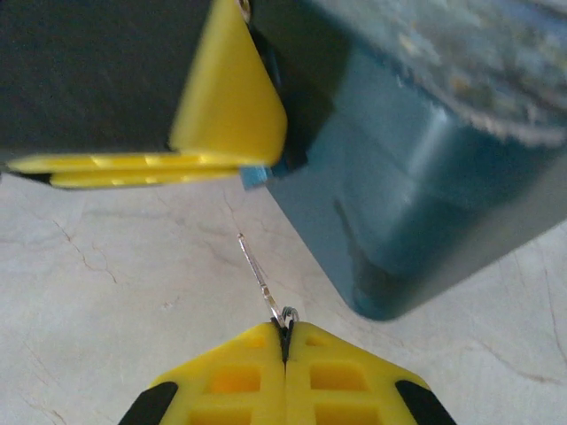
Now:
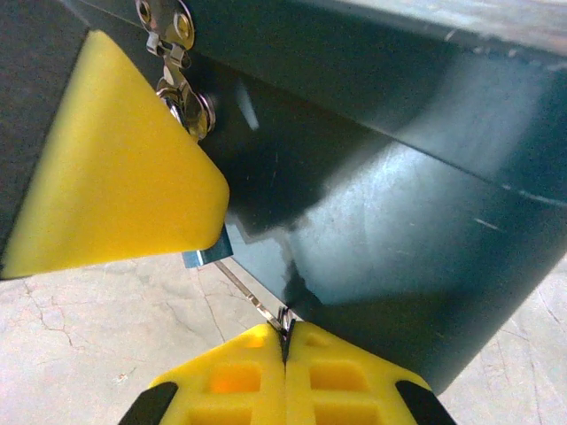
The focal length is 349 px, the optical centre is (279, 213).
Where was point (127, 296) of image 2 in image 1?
[165, 236]
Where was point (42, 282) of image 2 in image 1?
[82, 230]
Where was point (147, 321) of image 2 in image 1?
[186, 257]
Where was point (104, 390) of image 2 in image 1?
[151, 317]
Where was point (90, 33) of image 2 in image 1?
out of view
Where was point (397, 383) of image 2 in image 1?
on the gripper
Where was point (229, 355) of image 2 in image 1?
on the gripper
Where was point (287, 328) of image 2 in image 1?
on the gripper
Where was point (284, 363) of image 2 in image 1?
on the gripper
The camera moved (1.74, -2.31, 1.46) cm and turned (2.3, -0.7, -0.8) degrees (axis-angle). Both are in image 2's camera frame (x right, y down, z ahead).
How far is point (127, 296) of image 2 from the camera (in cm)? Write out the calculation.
In image 1: (165, 236)
Lens distortion: small
Corrected for the turn = (165, 236) rotated by (-2.3, 0.7, 0.8) degrees = (169, 248)
Disparity in y = 248 − 296 = -48 px
Pixels from centre = 248 − 213 = 35 px
Depth = (focal length × move down − pixels from centre × move ahead) / disparity = (349 × (-2.31) − 35 × 1.46) / (-48) = (-806.19 − 51.1) / (-48) = -857.29 / (-48) = 17.9 cm
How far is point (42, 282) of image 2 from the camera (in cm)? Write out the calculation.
In image 1: (82, 230)
Lens distortion: small
Corrected for the turn = (82, 230) rotated by (-2.3, 0.7, 0.8) degrees = (87, 241)
Disparity in x = 87 − 42 = 45 px
Pixels from centre = 87 − 279 = -192 px
Depth = (focal length × move right − pixels from centre × move ahead) / disparity = (349 × 1.74 − (-192) × 1.46) / 45 = (607.26 − (-280.32)) / 45 = 887.58 / 45 = 19.7 cm
